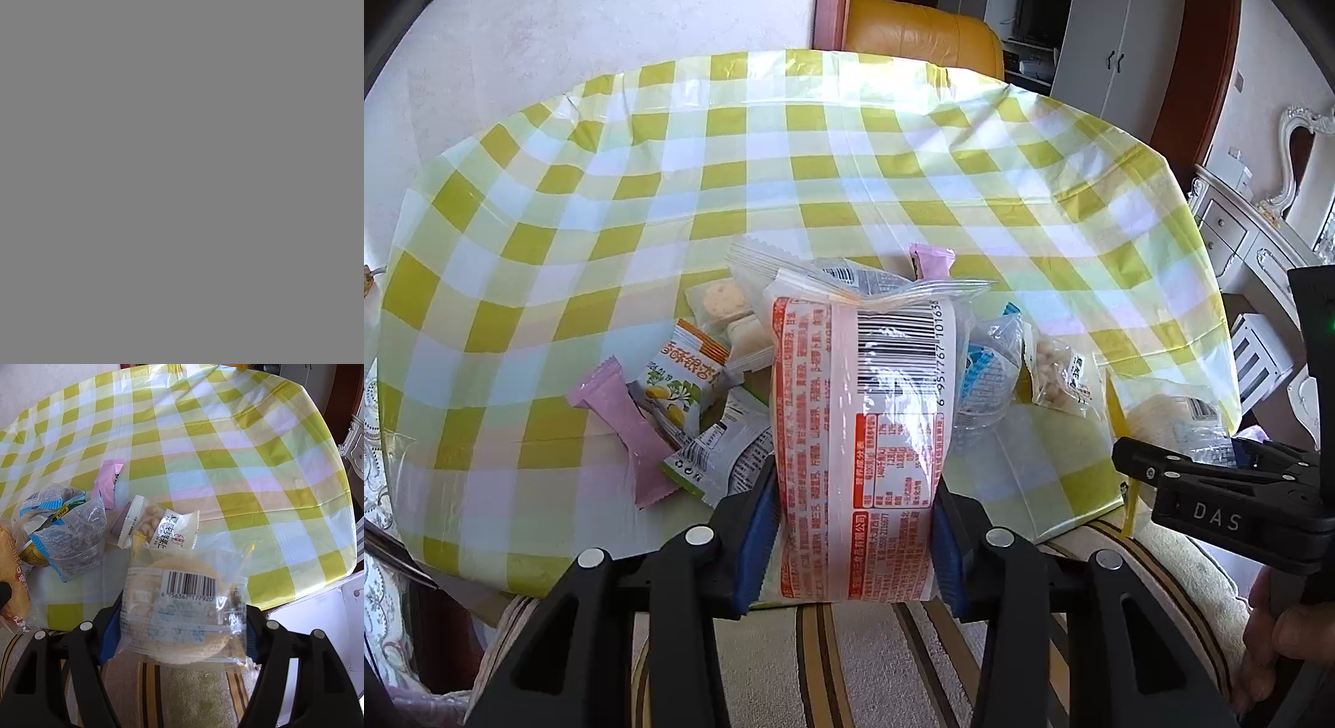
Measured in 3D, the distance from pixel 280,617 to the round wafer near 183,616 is 27.8 cm.
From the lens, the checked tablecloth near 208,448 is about 26.8 cm away.
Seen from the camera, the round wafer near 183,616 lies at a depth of 8.2 cm.
